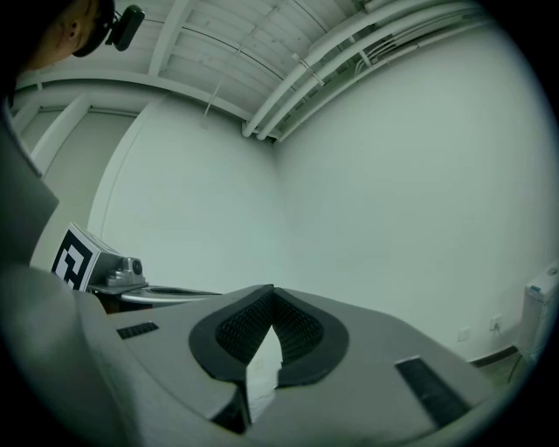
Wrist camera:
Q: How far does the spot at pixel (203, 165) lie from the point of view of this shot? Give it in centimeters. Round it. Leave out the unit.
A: 83
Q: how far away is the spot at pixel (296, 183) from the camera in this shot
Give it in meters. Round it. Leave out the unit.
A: 1.22
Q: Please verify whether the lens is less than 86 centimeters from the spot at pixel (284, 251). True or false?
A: False
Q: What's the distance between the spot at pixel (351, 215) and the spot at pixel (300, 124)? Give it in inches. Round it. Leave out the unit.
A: 42
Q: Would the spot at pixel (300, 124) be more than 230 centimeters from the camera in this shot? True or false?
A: False
